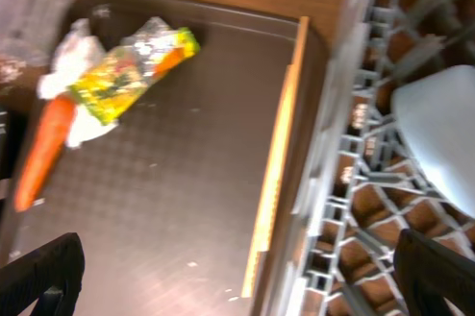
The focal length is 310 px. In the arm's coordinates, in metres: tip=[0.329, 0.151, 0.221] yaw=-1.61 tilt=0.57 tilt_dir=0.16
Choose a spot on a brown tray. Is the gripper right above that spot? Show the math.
Brown tray: at (153, 191)
Spot straight below the gripper: (264, 206)
Offset right in the picture ≈ -0.120 m
Offset up in the picture ≈ 0.013 m
Picture right, in the arm's axes = (cos(yaw), sin(yaw)) = (cos(-1.61), sin(-1.61)) = (-0.039, -0.999)
Picture up, in the arm's axes = (-sin(yaw), cos(yaw)) = (0.999, -0.039)
Move = offset right * picture right + offset up * picture up = -0.120 * (-0.039, -0.999) + 0.013 * (0.999, -0.039) = (0.018, 0.119) m
Target = tip + move = (0.329, 0.151) + (0.018, 0.119) = (0.347, 0.270) m
Length of the move = sqrt(0.018^2 + 0.119^2) = 0.120 m
Lined up (within 0.02 m)? 0.120 >= 0.02, so no
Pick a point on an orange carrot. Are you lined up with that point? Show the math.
Orange carrot: at (54, 122)
Spot straight below the gripper: (264, 206)
Offset right in the picture ≈ -0.222 m
Offset up in the picture ≈ 0.085 m
Picture right, in the arm's axes = (cos(yaw), sin(yaw)) = (cos(-1.61), sin(-1.61)) = (-0.039, -0.999)
Picture up, in the arm's axes = (-sin(yaw), cos(yaw)) = (0.999, -0.039)
Move = offset right * picture right + offset up * picture up = -0.222 * (-0.039, -0.999) + 0.085 * (0.999, -0.039) = (0.094, 0.218) m
Target = tip + move = (0.329, 0.151) + (0.094, 0.218) = (0.423, 0.369) m
Length of the move = sqrt(0.094^2 + 0.218^2) = 0.237 m
Lined up (within 0.02 m)? 0.237 >= 0.02, so no
